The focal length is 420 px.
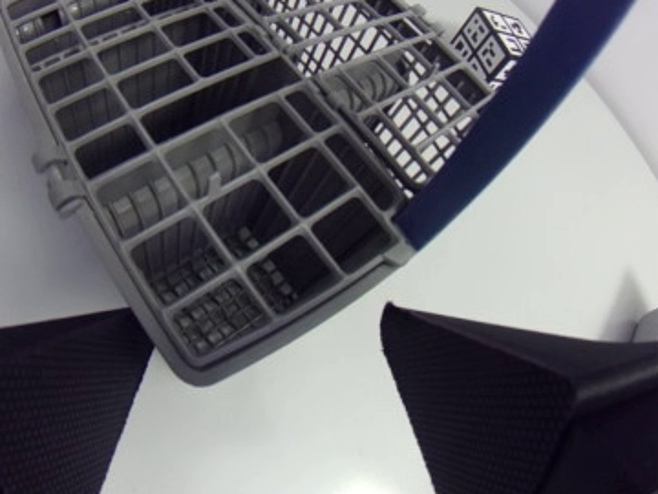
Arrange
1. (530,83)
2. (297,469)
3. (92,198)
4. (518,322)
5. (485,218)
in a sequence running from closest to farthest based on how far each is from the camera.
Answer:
(530,83), (92,198), (297,469), (518,322), (485,218)

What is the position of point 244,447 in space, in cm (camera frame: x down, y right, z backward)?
(9.8, -3.8, -18.3)

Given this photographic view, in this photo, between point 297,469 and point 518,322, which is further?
point 518,322

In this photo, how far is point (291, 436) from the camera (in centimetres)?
19.3

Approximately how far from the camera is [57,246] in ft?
0.593

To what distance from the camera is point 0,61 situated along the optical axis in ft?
0.645

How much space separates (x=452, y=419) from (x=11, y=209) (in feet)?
0.736

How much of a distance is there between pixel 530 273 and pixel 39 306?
12.44 inches

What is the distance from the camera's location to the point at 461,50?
13.00 inches

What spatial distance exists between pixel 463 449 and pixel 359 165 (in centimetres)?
7.9

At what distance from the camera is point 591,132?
40.6 centimetres

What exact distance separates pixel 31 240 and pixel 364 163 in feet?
0.575

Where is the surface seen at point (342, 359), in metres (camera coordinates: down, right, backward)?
(0.060, 0.008, -0.216)

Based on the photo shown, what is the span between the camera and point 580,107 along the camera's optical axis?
418mm

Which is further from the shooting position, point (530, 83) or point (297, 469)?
point (297, 469)

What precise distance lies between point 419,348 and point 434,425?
0.018 meters

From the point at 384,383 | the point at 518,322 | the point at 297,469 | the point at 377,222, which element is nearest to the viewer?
the point at 377,222

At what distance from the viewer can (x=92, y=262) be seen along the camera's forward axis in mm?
185

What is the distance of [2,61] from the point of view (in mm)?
197

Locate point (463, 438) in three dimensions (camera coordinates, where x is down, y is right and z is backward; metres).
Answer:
(0.038, 0.027, -0.073)

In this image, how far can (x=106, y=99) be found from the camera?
0.320 feet

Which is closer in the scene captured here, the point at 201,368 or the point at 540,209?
the point at 201,368

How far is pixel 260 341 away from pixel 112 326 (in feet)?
0.110
